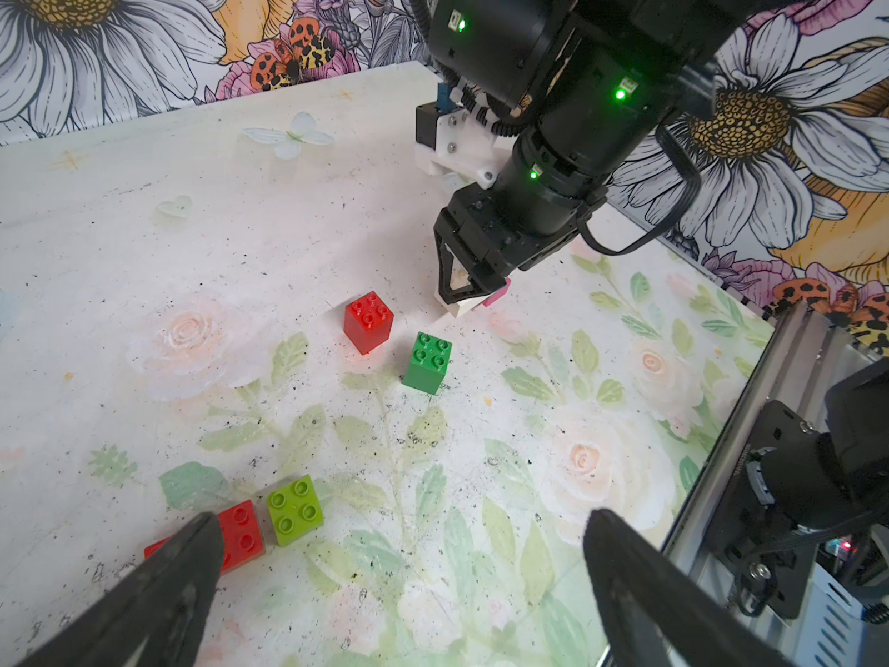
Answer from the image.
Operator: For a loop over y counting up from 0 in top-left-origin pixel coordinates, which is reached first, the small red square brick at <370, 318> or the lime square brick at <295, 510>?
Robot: the small red square brick
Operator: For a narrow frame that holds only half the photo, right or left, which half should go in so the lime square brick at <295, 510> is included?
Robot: left
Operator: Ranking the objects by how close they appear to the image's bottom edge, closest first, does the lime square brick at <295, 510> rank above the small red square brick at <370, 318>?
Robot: yes
